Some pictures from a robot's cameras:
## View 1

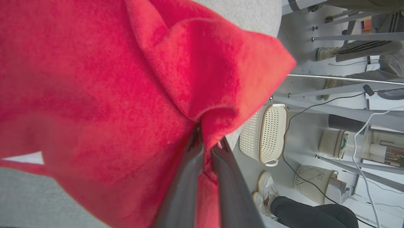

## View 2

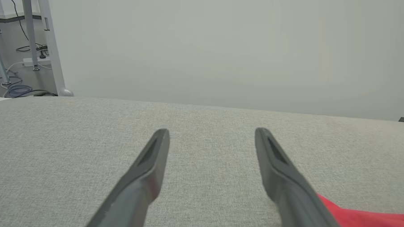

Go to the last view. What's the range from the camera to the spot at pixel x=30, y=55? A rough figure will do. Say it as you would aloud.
one hundred fifty-eight centimetres
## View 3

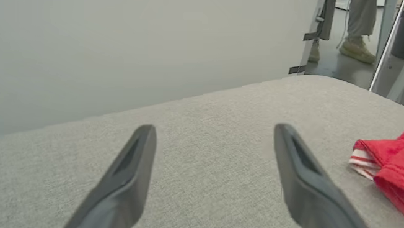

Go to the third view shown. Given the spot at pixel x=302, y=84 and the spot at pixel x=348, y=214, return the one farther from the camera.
the spot at pixel x=302, y=84
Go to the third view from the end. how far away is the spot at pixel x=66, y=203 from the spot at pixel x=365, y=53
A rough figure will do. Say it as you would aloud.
one hundred seventy-seven centimetres
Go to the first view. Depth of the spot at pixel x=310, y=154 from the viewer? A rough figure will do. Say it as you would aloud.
one hundred sixty-two centimetres
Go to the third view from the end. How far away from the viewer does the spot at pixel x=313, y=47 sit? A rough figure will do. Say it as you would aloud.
one hundred thirty-eight centimetres
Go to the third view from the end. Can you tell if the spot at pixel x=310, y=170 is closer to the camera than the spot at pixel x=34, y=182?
no
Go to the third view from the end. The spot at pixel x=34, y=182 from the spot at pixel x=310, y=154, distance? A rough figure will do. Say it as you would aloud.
two hundred three centimetres
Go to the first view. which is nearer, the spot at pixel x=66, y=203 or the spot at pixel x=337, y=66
the spot at pixel x=66, y=203
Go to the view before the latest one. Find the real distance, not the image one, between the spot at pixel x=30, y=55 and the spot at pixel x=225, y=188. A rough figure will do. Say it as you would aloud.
one hundred ninety-two centimetres
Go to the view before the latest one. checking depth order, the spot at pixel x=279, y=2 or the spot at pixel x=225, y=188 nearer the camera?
the spot at pixel x=225, y=188
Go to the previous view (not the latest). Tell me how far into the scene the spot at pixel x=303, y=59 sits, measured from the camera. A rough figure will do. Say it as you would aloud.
sixty-four centimetres
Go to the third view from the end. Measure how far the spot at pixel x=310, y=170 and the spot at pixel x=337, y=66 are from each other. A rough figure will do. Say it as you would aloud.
one hundred twenty centimetres
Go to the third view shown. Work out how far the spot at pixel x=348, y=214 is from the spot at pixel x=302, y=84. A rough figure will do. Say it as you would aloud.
fifty-one centimetres
